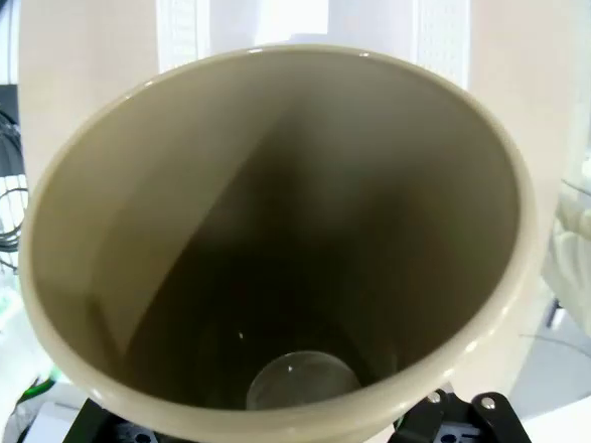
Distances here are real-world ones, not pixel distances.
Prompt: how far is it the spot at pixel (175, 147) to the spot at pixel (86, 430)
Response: About 8.0 cm, straight-line.

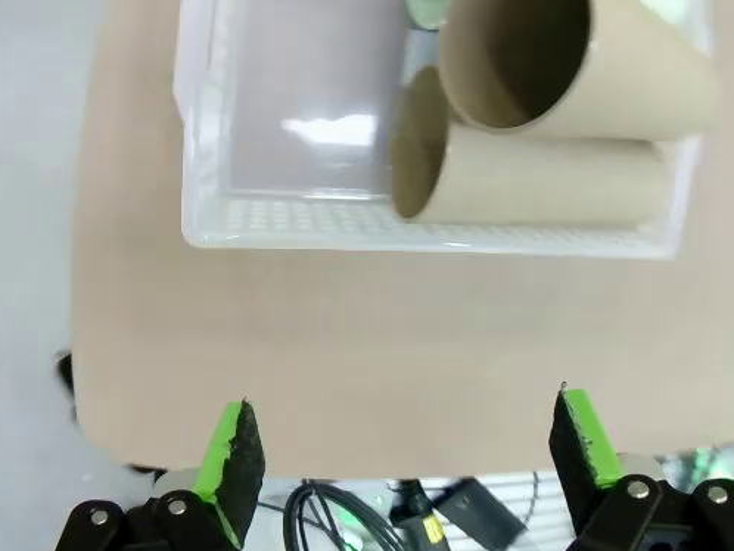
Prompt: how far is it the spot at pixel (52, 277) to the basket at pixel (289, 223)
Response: About 93.1 cm, straight-line.

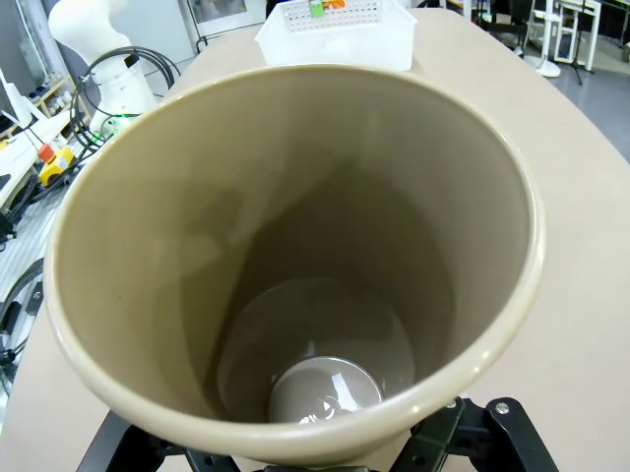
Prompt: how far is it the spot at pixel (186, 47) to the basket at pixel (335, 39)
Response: About 369.2 cm, straight-line.

